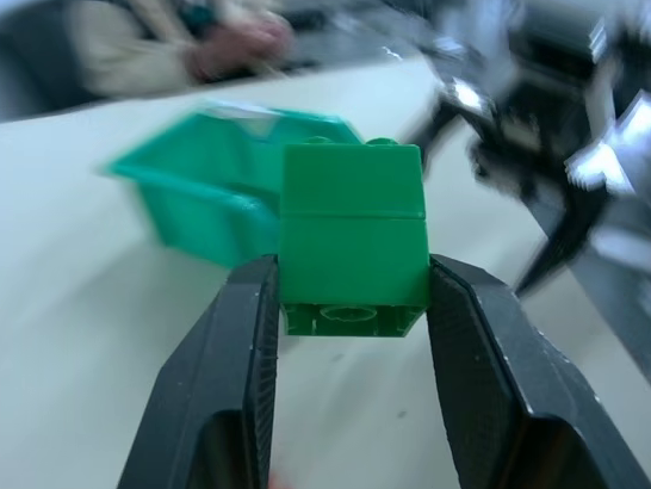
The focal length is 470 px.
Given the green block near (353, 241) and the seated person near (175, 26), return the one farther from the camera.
seated person
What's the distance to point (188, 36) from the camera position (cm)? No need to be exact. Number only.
85
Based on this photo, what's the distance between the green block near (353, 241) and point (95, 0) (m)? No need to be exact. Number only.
0.95
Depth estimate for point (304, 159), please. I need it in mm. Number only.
108
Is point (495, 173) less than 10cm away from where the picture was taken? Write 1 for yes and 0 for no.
0
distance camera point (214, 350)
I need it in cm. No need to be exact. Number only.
6
